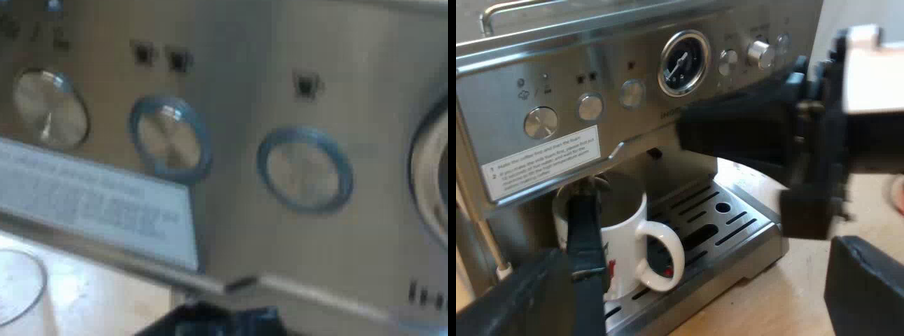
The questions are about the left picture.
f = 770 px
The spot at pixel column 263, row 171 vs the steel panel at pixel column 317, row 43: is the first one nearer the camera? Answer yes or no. no
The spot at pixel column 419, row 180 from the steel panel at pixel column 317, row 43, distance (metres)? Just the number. 0.031
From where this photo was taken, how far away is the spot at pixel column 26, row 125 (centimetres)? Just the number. 18.2
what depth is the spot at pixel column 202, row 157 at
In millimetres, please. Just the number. 162
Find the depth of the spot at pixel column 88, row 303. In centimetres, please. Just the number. 49.4
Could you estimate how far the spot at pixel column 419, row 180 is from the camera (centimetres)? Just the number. 14.2
